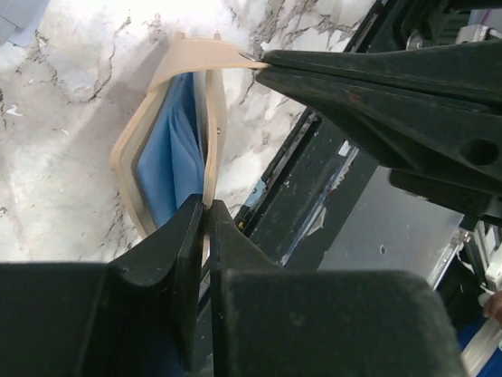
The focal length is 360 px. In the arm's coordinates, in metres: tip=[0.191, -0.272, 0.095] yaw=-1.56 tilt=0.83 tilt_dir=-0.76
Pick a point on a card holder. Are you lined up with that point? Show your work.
Card holder: at (165, 155)
Going straight down, the gripper lands at: (125, 161)
Error right in the image ≈ -0.009 m (measured in the arm's xy plane; from this camera angle, the point appears right of the landing spot)
Error up in the image ≈ 0.021 m
Image right, in the arm's axes = (cos(yaw), sin(yaw)) = (cos(-1.56), sin(-1.56)) = (0.011, -1.000)
Image up, in the arm's axes = (-sin(yaw), cos(yaw)) = (1.000, 0.011)
Move = error right · image right + error up · image up = -0.009 · (0.011, -1.000) + 0.021 · (1.000, 0.011) = (0.021, 0.009) m
Target = tip + move = (0.191, -0.272) + (0.021, 0.009) = (0.212, -0.263) m
Length of the move = √(0.021² + 0.009²) = 0.023 m
Lined up (within 0.02 m)? 0.023 ≥ 0.02, so no
